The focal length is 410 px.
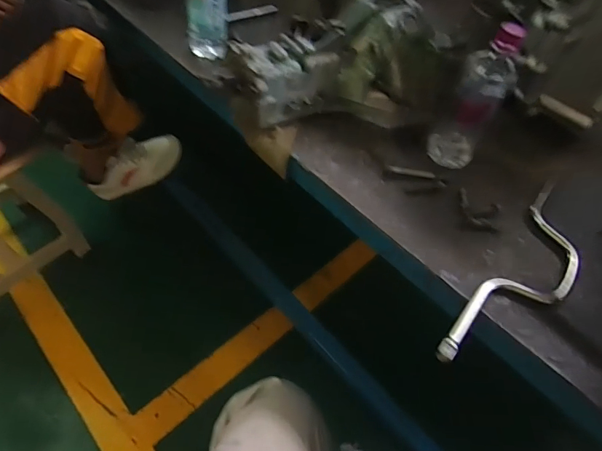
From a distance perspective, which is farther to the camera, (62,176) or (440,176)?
(62,176)

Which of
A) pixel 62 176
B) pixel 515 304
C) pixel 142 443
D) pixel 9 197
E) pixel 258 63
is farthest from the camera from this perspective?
pixel 9 197

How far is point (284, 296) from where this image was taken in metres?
1.050

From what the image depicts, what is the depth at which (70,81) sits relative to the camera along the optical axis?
82.9 centimetres

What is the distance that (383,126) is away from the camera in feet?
2.211

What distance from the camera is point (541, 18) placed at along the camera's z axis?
579mm

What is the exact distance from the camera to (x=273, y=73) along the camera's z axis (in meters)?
0.586

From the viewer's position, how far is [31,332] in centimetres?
109.3

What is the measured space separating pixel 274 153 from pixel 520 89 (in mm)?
404

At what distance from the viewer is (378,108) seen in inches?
26.00

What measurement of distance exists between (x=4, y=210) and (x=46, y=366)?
22.96 inches

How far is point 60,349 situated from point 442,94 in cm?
110.5

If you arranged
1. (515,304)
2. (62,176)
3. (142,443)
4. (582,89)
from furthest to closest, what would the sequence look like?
(62,176), (142,443), (582,89), (515,304)

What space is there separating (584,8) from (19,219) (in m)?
1.555

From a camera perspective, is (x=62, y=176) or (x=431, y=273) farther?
(x=62, y=176)

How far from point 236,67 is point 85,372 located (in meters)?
0.892

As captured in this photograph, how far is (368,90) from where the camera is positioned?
0.665m

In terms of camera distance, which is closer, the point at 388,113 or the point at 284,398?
the point at 284,398

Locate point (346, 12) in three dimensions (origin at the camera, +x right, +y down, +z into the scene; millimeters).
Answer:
(73, -343, 658)

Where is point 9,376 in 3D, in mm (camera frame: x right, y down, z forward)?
(-718, 373, 1009)

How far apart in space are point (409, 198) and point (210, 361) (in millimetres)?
777

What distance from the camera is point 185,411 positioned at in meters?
1.008

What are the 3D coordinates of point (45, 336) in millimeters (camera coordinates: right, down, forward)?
(-683, 297, 1094)
